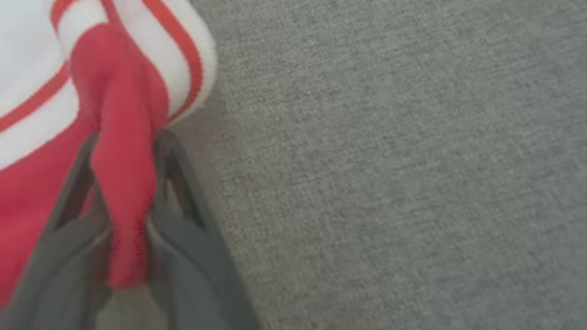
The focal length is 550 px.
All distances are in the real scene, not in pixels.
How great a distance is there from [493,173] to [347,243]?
3.6cm

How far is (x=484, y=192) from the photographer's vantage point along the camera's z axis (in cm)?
13.3

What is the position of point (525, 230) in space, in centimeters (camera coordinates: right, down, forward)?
(4.7, 1.3, 13.0)

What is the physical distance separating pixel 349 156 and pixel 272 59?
0.111 feet

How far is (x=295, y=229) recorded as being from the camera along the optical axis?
0.419 feet

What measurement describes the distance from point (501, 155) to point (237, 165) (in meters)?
0.059

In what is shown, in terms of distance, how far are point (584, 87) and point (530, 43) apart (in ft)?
0.052

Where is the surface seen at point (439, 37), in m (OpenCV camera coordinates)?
(0.036, -0.033, 0.152)

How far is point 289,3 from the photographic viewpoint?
6.17 inches

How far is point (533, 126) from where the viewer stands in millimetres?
141

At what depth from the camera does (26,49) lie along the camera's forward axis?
0.438 feet

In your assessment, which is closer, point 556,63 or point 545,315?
point 545,315

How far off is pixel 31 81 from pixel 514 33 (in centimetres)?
12.4

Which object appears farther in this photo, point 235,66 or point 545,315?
point 235,66

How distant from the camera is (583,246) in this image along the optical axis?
0.129 m

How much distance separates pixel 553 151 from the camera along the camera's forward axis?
0.451 ft

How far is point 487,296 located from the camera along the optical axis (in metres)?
0.124

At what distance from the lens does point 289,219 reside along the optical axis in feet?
0.421

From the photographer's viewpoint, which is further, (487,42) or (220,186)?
(487,42)

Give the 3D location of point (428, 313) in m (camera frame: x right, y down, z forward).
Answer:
(0.026, 0.030, 0.122)

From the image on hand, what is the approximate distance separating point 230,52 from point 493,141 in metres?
0.067
